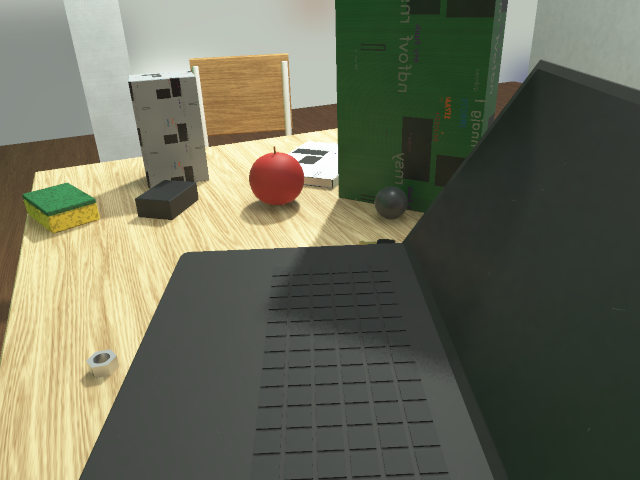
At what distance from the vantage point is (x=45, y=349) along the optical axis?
0.423 meters

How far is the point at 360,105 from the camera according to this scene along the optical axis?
24.84 inches

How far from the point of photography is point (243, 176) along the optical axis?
79.4 centimetres

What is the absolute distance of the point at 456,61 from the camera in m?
0.554

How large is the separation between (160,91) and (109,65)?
3.550ft

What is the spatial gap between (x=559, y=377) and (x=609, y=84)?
21.5 centimetres

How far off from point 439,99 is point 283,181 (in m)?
0.209

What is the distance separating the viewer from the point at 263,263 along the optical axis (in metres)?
0.518

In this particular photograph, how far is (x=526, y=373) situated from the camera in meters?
0.301

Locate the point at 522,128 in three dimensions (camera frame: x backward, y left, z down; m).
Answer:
(-0.440, -0.172, -0.095)

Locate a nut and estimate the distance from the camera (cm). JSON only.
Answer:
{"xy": [102, 363], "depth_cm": 38.9}

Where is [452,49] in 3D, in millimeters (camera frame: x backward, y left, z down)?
(-551, -141, -203)

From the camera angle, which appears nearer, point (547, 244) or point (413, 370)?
point (547, 244)

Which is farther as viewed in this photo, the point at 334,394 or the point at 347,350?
the point at 347,350

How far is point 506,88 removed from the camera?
5787 millimetres

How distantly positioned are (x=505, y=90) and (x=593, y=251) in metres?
5.938

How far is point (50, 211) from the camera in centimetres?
61.5

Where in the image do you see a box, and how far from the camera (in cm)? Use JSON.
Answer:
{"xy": [169, 126], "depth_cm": 73.2}

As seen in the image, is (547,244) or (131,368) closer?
(547,244)
